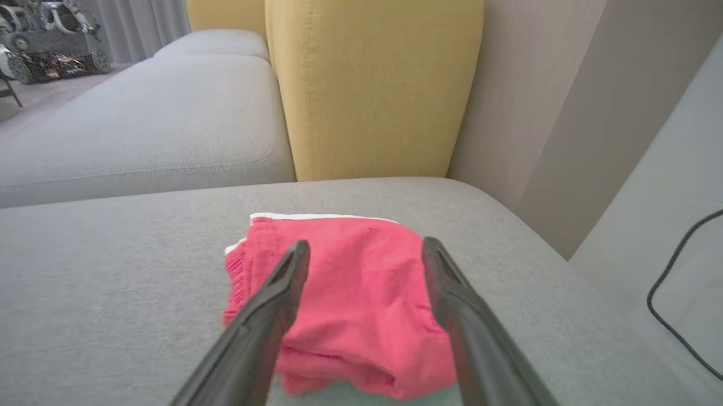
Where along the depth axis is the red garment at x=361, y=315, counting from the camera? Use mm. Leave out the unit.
182
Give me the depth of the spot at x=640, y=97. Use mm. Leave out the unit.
376
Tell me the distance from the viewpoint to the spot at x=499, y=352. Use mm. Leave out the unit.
64
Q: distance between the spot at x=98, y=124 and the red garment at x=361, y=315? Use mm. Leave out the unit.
670
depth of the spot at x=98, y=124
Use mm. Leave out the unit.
523
